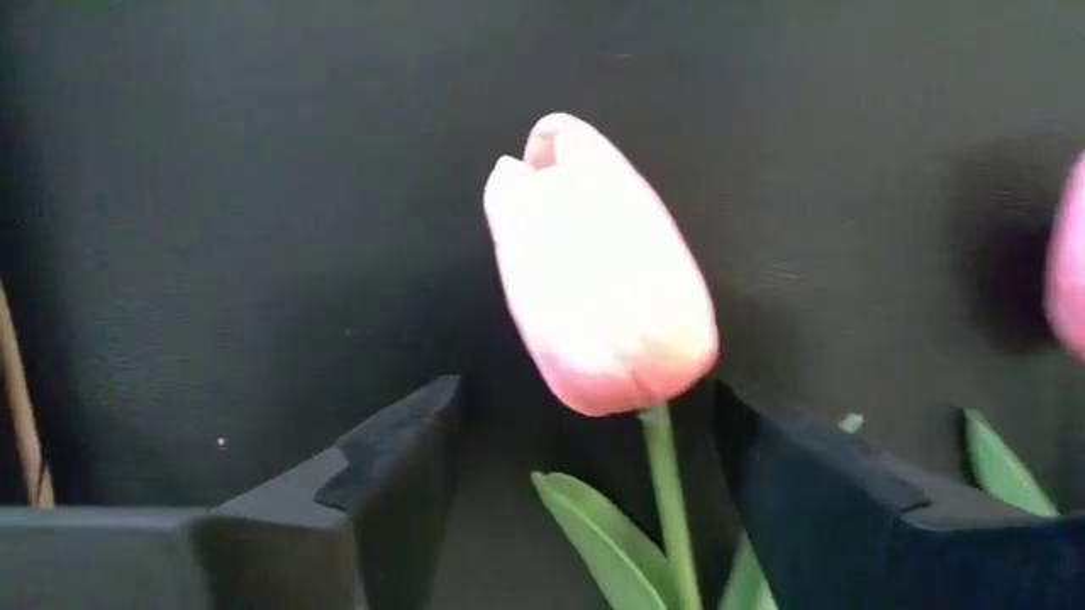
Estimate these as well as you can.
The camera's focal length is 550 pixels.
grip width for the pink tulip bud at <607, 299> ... 3 cm
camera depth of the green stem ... 10 cm
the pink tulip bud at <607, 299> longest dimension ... 4 cm
